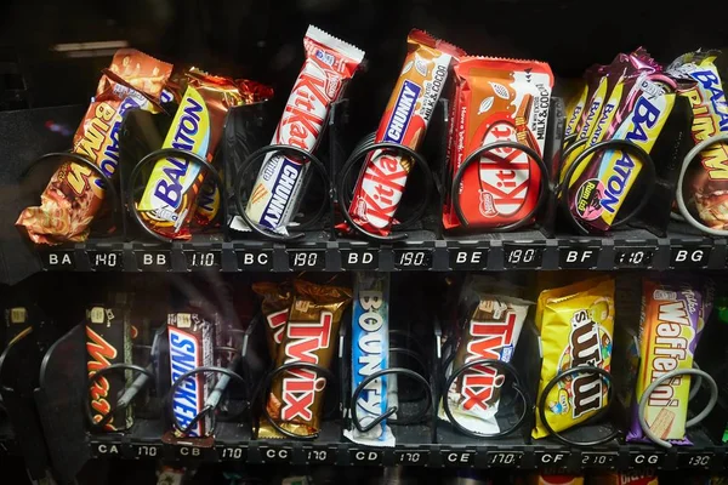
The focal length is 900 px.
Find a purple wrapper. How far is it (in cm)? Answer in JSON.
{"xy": [669, 315], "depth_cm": 74.4}
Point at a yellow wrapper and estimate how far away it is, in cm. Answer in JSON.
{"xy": [574, 347], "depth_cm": 74.8}
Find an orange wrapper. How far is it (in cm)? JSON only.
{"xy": [98, 148], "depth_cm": 72.2}
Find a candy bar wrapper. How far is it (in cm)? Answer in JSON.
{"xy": [301, 127], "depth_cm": 71.5}
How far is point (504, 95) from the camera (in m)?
0.695
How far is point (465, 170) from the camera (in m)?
0.697
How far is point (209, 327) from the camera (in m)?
0.773
